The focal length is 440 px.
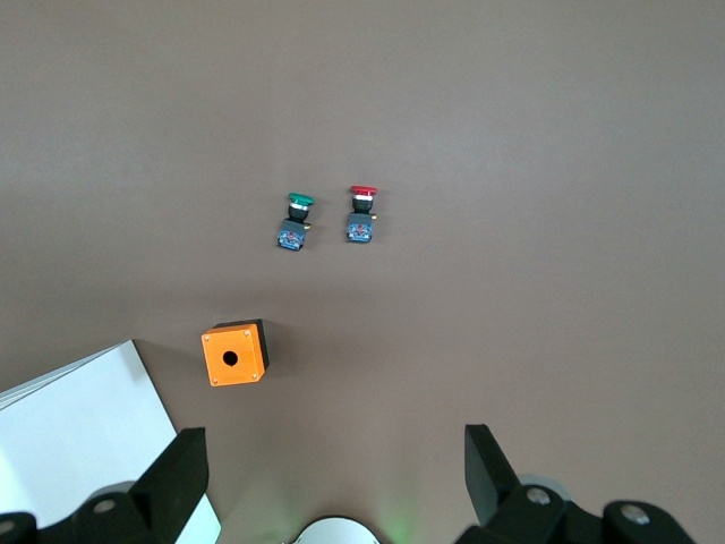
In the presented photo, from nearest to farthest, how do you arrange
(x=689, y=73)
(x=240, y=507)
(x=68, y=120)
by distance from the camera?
(x=689, y=73) → (x=68, y=120) → (x=240, y=507)

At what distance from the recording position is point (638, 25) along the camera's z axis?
59.4 centimetres

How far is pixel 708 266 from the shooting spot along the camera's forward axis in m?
0.64

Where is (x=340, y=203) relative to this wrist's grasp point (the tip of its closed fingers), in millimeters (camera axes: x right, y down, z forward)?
(-25, -163, 482)

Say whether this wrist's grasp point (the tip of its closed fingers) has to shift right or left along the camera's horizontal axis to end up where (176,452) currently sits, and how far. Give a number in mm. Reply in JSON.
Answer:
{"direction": "left", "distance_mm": 45}

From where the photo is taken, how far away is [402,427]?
0.70m

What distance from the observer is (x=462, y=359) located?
2.221 ft

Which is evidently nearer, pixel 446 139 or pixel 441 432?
pixel 446 139

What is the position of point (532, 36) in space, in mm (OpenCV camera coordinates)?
(232, -328, 601)

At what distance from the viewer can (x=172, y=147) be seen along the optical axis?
0.64 meters

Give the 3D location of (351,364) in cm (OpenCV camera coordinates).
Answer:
(-2.1, 14.1, 68.4)

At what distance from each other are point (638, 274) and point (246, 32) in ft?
2.19

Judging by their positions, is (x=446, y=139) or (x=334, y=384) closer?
(x=446, y=139)

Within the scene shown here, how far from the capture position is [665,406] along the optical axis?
67.8cm

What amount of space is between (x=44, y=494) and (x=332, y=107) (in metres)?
0.57

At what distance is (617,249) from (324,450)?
54.8 centimetres

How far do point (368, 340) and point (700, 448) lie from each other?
0.55 meters

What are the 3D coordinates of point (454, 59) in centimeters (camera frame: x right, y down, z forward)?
(12.6, -29.9, 60.9)

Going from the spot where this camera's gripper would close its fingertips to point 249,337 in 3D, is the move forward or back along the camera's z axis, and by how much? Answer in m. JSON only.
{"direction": "forward", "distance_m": 0.454}

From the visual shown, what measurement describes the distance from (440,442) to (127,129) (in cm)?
67.6

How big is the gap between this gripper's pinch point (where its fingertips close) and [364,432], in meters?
0.57

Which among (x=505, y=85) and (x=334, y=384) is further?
(x=334, y=384)

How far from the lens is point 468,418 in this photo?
2.270 feet

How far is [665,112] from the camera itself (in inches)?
24.04

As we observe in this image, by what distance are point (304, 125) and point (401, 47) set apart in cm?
17.4

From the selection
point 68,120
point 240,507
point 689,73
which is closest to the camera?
point 689,73

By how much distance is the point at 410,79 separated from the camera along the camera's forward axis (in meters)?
0.61
